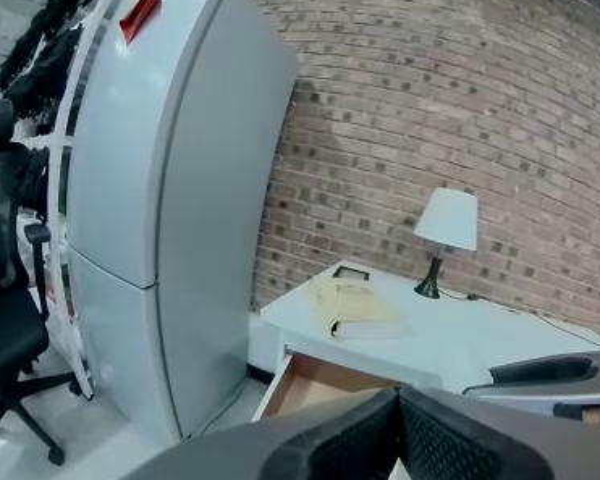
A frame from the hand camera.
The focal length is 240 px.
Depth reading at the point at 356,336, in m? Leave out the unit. 0.422
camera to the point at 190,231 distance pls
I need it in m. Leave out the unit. 0.758
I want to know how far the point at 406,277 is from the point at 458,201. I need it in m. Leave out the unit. 0.408
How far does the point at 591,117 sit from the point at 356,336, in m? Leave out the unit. 1.334
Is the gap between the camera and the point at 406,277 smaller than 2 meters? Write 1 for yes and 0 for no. 1
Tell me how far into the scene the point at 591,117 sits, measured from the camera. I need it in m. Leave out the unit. 0.520
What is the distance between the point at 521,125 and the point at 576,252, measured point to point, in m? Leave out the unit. 0.620
